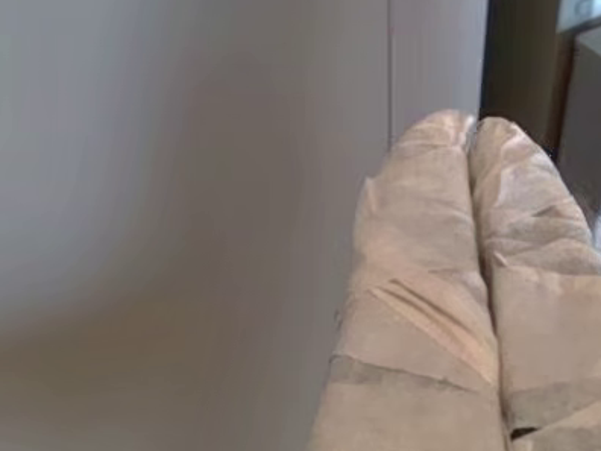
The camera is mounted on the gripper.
Is the gap between the camera and pixel (553, 110) smaller than 40 centimetres? Write 1 for yes and 0 for no. 0
Report the point-to-point distance between pixel (395, 85) and pixel (223, 23). Answer in cm. No need to be exact. Use a full sentence. Pixel (395, 85) and pixel (223, 23) sit about 13 centimetres from each other.
Pixel (307, 280) closer than pixel (267, 82)? Write 1 for yes and 0 for no. 0
depth of pixel (5, 25)
Answer in cm. No need to be exact. Use a full sentence. Measured from the camera, pixel (5, 25) is 42 centimetres away.
Is pixel (223, 23) or pixel (395, 85) the nearer one? Use a full sentence. Pixel (223, 23) and pixel (395, 85) differ in depth, and the closer of them is pixel (223, 23).
